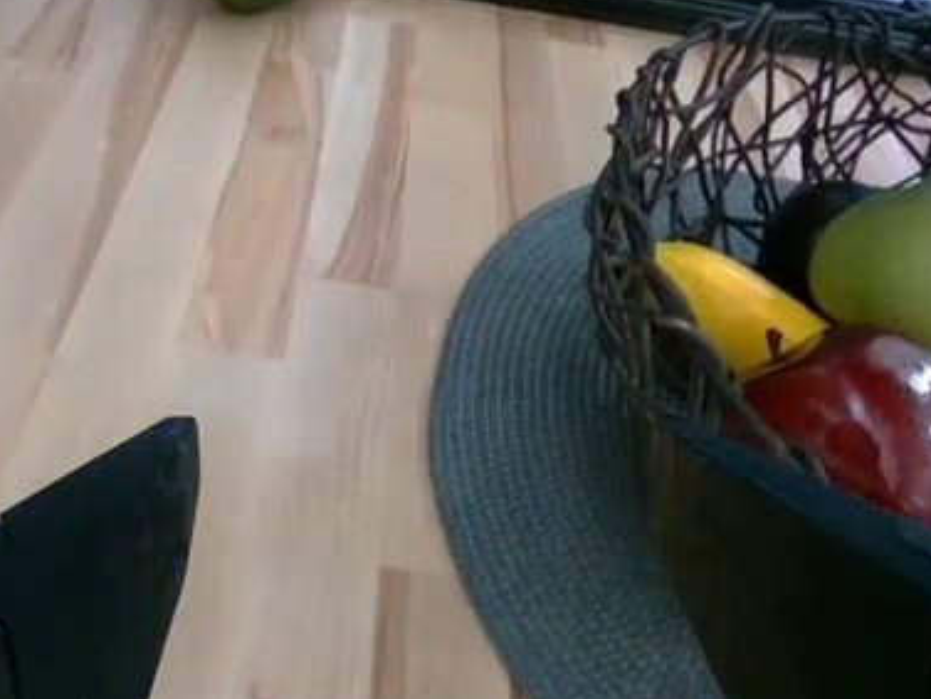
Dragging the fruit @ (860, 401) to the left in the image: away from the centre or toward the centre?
Toward the centre
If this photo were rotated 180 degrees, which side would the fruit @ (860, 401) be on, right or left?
Left
